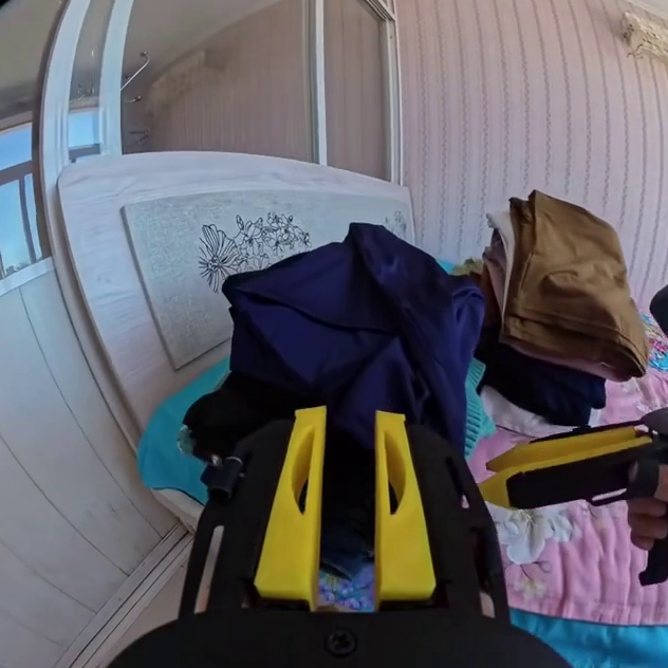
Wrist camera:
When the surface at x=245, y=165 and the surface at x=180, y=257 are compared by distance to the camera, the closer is the surface at x=180, y=257.
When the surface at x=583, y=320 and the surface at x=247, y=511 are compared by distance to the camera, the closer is the surface at x=247, y=511.
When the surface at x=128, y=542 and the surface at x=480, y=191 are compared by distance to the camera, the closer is the surface at x=128, y=542.
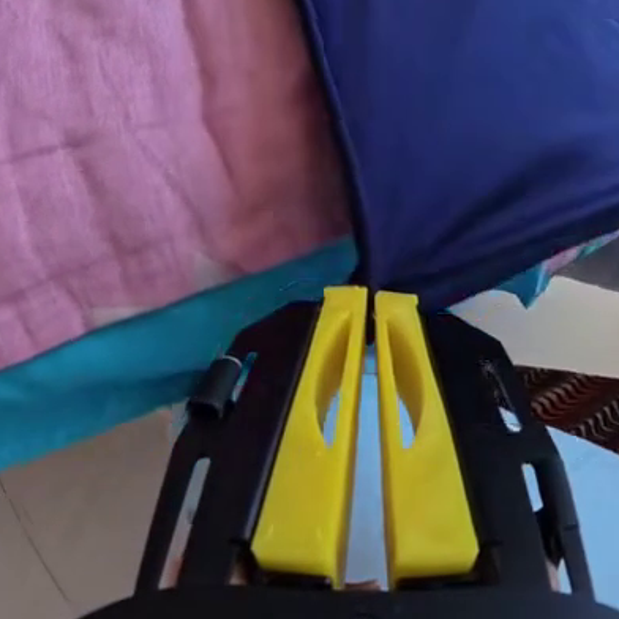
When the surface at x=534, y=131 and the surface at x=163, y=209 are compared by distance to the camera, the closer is the surface at x=163, y=209.
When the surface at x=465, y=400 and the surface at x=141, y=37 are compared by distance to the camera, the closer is the surface at x=465, y=400.
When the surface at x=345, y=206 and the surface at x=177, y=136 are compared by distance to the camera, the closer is the surface at x=177, y=136.
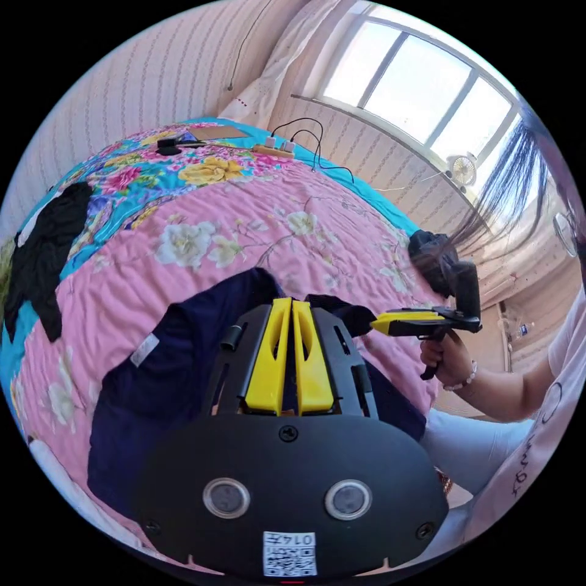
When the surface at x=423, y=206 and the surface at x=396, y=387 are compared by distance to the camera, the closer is the surface at x=396, y=387.
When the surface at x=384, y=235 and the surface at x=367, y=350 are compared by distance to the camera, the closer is the surface at x=367, y=350.
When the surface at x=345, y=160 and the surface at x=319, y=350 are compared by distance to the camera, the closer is the surface at x=319, y=350.
